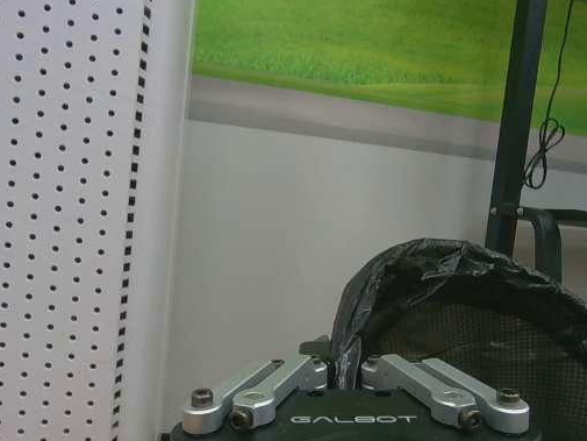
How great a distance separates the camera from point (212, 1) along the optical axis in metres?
0.890

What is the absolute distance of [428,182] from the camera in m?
0.984

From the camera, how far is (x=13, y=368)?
0.371 m

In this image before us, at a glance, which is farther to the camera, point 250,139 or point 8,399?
point 250,139

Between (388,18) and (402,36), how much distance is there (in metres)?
0.047

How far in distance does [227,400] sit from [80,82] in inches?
12.45

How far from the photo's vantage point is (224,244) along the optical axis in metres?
0.916

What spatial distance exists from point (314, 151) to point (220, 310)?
371mm

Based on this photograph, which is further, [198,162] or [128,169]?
[198,162]

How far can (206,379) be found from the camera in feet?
3.015

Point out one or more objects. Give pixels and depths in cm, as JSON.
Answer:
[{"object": "bin", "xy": [501, 345], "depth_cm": 29.3}]

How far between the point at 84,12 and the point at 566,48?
3.440ft

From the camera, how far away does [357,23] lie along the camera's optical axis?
0.941 metres

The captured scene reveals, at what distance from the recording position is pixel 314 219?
944mm

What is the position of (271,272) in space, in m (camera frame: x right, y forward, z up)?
(-0.044, 0.935, -0.108)

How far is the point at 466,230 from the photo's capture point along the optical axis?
1.006 meters

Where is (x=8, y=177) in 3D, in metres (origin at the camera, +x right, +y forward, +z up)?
(-0.221, 0.366, 0.033)
